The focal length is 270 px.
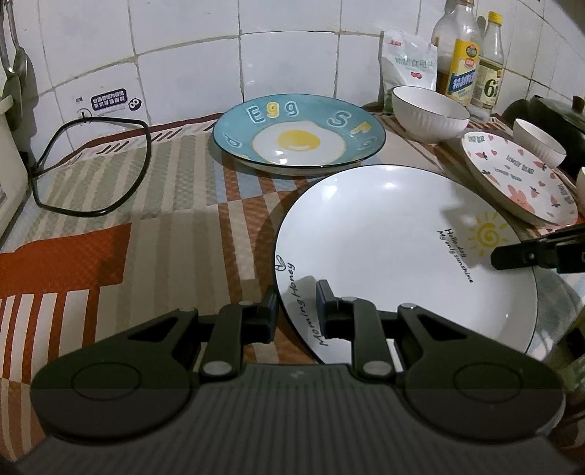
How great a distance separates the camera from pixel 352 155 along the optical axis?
0.294 metres

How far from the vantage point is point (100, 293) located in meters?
0.175

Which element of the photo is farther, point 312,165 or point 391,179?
point 312,165

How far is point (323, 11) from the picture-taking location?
1.022ft

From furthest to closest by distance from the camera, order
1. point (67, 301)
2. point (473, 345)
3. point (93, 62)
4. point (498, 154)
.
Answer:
1. point (498, 154)
2. point (93, 62)
3. point (67, 301)
4. point (473, 345)

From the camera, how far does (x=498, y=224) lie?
187mm

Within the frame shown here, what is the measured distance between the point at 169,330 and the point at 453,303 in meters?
0.179

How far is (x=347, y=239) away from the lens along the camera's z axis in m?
0.202

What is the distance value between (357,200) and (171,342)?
0.592 feet

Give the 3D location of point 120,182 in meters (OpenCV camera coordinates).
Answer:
(-0.205, -0.050, 0.273)

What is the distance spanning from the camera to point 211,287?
0.187 meters

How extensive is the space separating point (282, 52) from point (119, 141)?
0.279 m

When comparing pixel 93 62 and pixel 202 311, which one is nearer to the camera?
pixel 202 311

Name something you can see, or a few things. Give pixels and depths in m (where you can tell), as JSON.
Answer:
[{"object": "blue egg plate", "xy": [298, 135], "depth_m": 0.330}, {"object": "white plate", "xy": [395, 234], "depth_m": 0.209}, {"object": "dark pot", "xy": [548, 110]}]

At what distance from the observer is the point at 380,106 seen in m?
0.444

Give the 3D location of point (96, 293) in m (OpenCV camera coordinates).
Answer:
(-0.162, 0.057, 0.175)

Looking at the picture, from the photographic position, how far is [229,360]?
0.209 ft

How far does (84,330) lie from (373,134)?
0.353 meters
